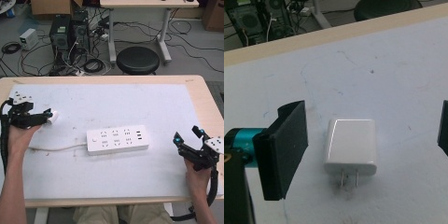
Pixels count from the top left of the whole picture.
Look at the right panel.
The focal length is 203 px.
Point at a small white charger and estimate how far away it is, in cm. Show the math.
Location: (351, 146)
Endpoints: (350, 118), (350, 175)
Apparent size = 175 − 118 = 57 px
Actual size ≈ 5.3 cm
Depth = focal length × actual size ÷ apparent size = 203 × 5.3 ÷ 57 = 18.9 cm
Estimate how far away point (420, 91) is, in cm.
25.9
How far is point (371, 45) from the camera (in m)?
0.324
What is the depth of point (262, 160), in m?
0.074
